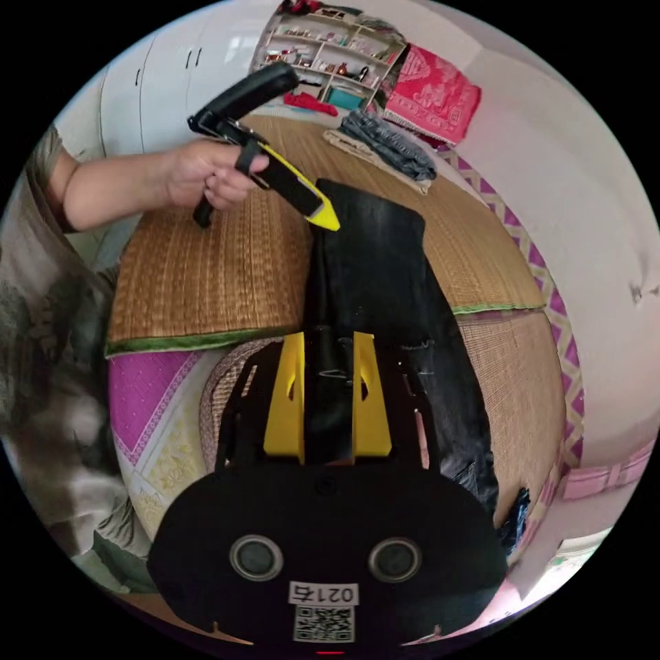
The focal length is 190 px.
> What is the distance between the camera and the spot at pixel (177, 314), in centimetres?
17.7 centimetres
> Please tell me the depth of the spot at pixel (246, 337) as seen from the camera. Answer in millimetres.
203 millimetres
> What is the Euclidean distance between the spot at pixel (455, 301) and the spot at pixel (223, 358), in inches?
16.6 inches
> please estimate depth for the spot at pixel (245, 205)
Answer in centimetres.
25.5 centimetres
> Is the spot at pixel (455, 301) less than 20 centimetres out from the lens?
nope
